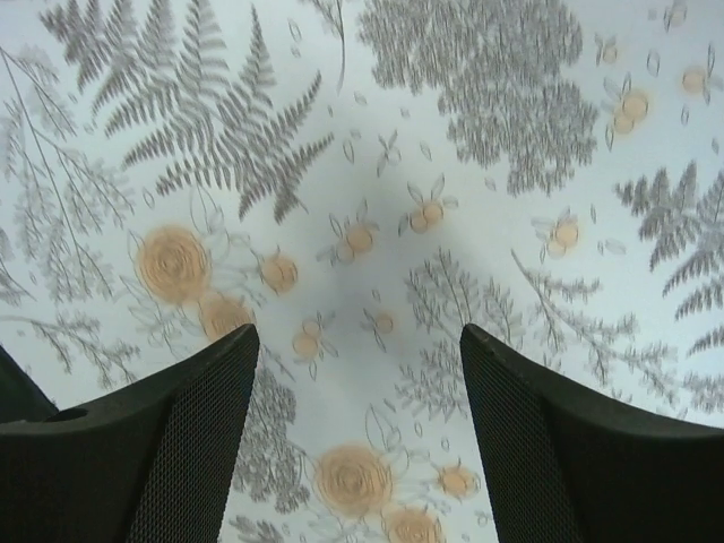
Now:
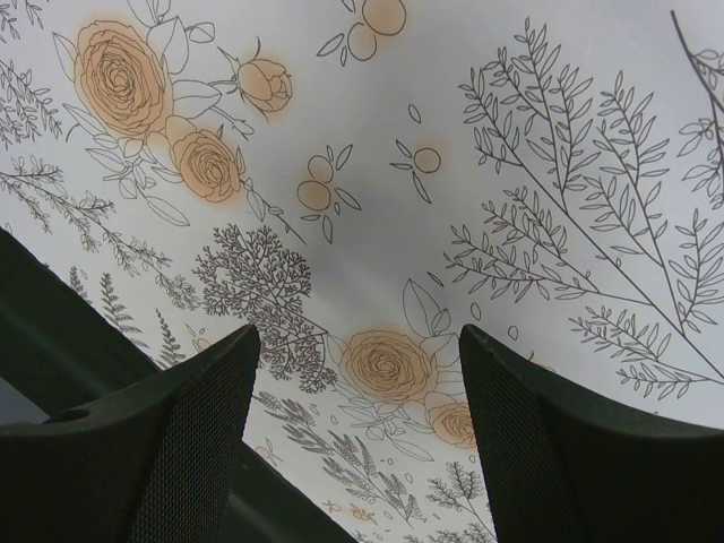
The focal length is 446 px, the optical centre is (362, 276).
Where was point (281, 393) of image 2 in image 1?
[257, 515]
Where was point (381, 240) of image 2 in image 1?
[352, 377]
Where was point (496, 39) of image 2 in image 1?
[423, 257]
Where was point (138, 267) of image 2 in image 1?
hidden
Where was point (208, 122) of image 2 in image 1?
[234, 294]
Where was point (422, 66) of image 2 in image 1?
[381, 269]
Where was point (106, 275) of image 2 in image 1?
hidden
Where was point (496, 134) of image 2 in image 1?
[426, 309]
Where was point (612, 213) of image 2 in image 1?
hidden
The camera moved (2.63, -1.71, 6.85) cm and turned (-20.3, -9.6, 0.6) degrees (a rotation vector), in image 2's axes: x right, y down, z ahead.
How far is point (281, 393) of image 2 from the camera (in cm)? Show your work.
Same point in image 1: (257, 515)
Lens distortion: small
With the camera's turn undone = (257, 515) rotated by (20.3, 9.6, -0.6) degrees = (343, 335)
Shift in x = 343 - 281 = 62 px
Pixels from centre = 343 - 362 = -19 px
Depth = (focal length * move right - pixels from centre * move ahead) / shift = (446 * 2.63 - (-19) * 6.85) / 62 = (1172.98 - (-130.15)) / 62 = 1303.13 / 62 = 21.0 cm
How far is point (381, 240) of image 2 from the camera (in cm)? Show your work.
Same point in image 1: (352, 377)
Lens distortion: small
With the camera's turn undone = (352, 377) rotated by (20.3, 9.6, -0.6) degrees = (428, 217)
Shift in x = 428 - 381 = 47 px
Pixels from centre = 428 - 362 = 66 px
Depth = (focal length * move right - pixels from centre * move ahead) / shift = (446 * 2.63 - 66 * 6.85) / 47 = (1172.98 - 452.1) / 47 = 720.88 / 47 = 15.3 cm
